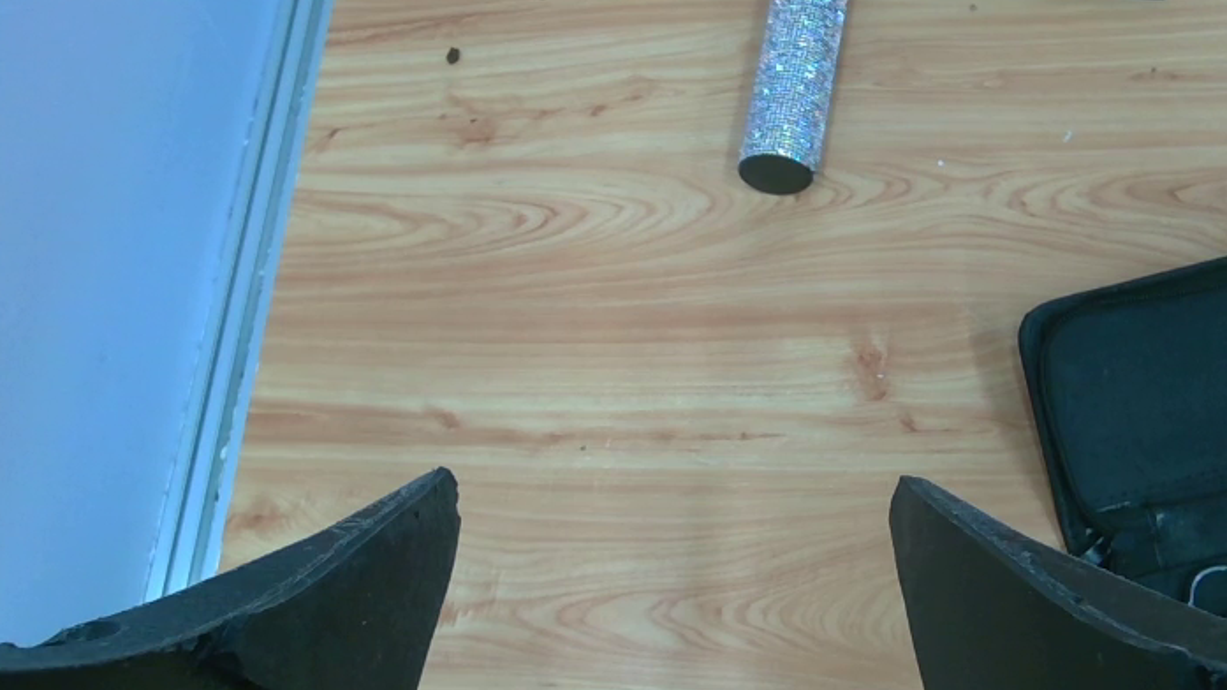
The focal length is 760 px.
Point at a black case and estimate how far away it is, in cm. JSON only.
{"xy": [1219, 374], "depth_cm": 31.4}
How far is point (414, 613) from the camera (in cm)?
12.4
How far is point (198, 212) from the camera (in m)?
0.466
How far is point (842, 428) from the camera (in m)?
0.355
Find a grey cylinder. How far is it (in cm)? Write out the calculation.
Position in the image: (778, 150)
Edges: (757, 74), (834, 87)
Span in pixels = √((834 − 757)² + (87 − 74)²) = 78 px
Physical span ≈ 3.8 cm
Distance = focal length × physical span ÷ span in pixels = 760 × 3.8 ÷ 78 = 37.0 cm
